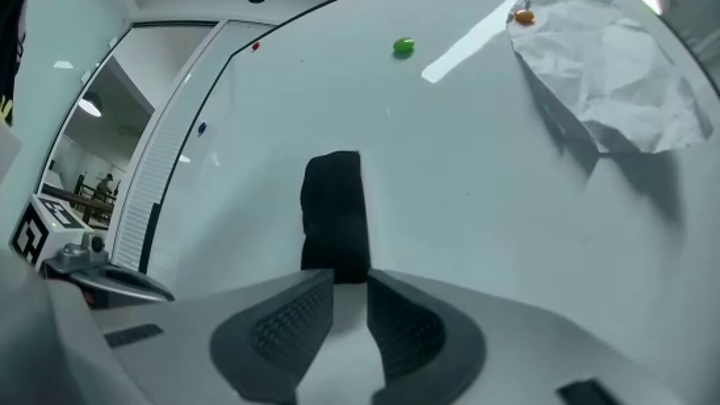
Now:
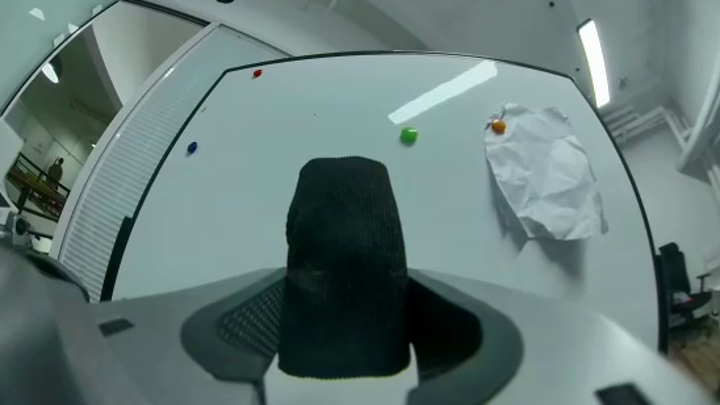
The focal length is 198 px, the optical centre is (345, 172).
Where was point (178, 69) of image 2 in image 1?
[195, 70]
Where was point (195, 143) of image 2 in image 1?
[204, 124]
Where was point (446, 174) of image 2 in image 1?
[459, 79]
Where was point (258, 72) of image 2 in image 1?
[256, 46]
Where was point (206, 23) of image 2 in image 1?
[215, 22]
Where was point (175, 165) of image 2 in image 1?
[191, 148]
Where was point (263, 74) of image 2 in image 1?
[261, 45]
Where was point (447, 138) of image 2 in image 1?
[456, 40]
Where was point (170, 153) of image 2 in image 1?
[187, 140]
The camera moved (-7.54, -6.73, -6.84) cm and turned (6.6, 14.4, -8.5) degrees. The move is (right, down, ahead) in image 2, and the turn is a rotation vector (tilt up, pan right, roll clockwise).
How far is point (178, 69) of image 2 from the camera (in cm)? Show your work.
In image 1: (195, 70)
Lens distortion: too large to triangulate
Depth ~ 84.9 cm
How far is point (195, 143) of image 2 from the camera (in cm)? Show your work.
In image 1: (204, 124)
Lens distortion: too large to triangulate
Depth ~ 43.6 cm
